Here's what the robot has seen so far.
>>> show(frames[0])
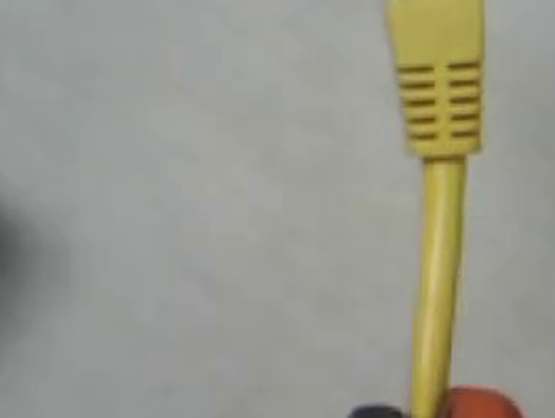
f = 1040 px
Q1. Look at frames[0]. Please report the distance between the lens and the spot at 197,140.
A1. Approximately 17.0 centimeters

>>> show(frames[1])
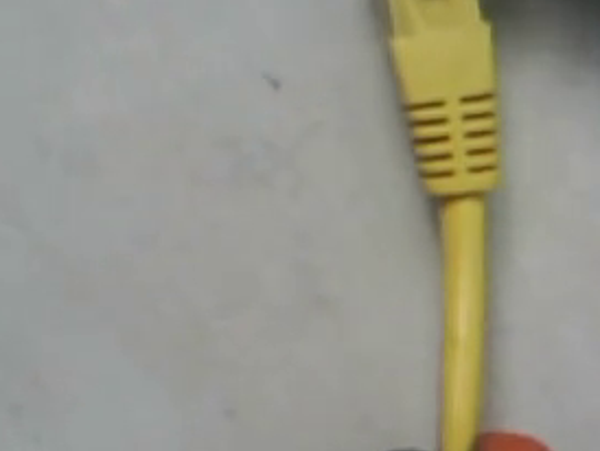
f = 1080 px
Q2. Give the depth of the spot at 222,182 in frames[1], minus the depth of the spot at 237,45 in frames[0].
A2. -3.9 centimeters

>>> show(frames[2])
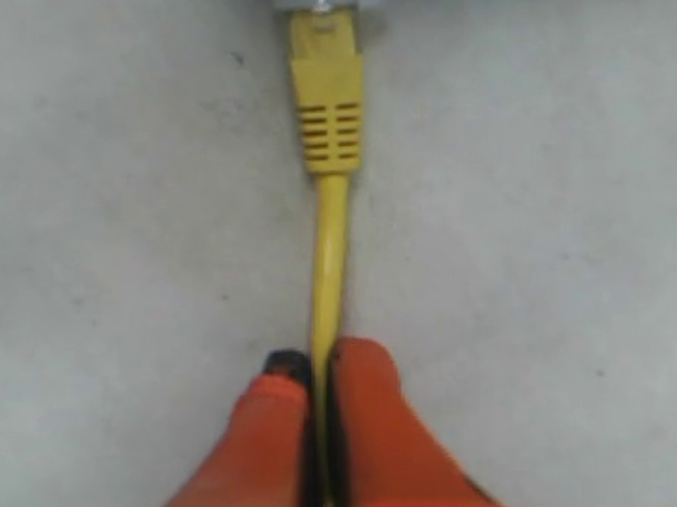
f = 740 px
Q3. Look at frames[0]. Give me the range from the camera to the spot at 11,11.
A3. Approximately 16.9 centimeters

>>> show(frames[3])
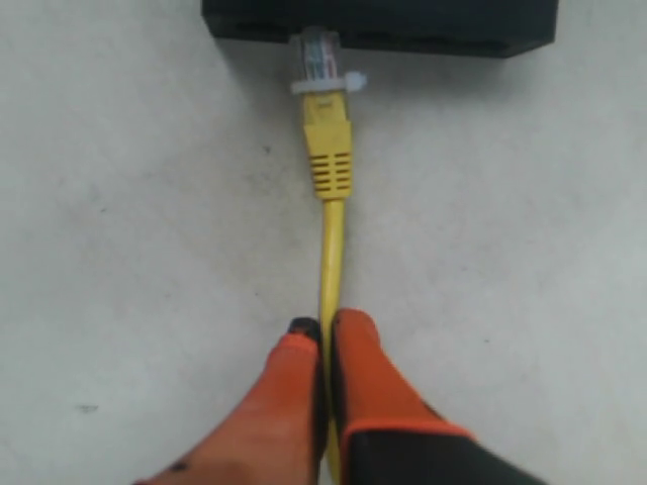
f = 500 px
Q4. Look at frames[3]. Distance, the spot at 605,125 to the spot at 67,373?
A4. Approximately 16.8 centimeters

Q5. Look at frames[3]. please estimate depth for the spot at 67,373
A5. Approximately 13.8 centimeters

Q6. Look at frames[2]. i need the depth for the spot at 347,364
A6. Approximately 10.9 centimeters

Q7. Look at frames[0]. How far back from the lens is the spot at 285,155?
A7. Approximately 17.1 centimeters

